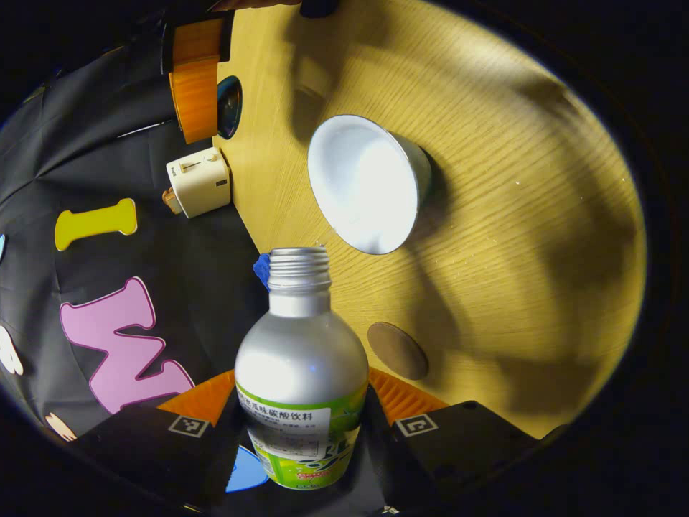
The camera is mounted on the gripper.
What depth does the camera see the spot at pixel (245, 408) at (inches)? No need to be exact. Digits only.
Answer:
3
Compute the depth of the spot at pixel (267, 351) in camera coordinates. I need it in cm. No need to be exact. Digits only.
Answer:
8
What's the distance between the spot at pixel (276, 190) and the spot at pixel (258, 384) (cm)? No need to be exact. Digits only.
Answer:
27
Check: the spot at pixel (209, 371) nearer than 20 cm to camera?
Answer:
no
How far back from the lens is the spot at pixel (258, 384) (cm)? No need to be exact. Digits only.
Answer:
7
